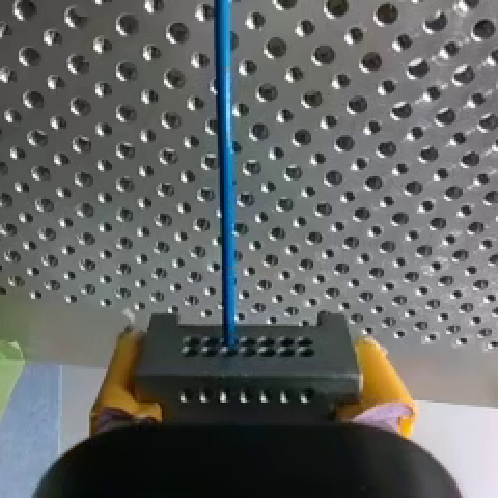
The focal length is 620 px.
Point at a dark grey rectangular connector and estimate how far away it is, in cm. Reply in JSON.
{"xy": [277, 378], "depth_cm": 11.4}
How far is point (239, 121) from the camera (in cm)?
28.3
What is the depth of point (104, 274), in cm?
35.7
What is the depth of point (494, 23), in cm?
24.9
